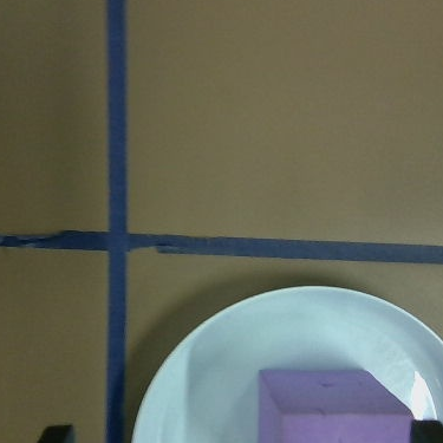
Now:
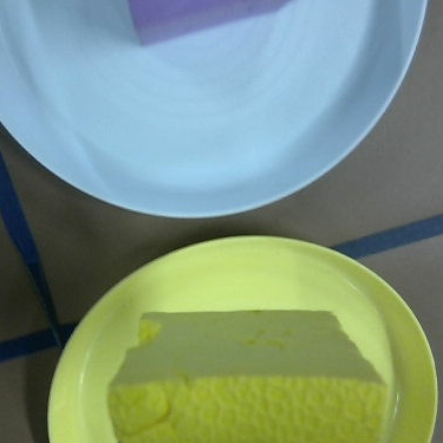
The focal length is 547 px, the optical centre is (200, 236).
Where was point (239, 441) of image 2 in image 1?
out of view
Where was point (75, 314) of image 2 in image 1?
out of view
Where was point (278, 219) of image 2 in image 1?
out of view
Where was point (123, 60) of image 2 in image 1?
out of view
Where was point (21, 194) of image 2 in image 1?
out of view
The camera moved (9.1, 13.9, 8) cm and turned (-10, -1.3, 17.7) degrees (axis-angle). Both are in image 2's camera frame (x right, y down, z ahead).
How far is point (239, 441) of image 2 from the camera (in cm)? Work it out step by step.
In image 1: out of view, so can't triangulate
Depth: about 11.8 cm
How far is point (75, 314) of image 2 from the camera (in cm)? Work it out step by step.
In image 1: out of view, so can't triangulate
Depth: about 26.5 cm
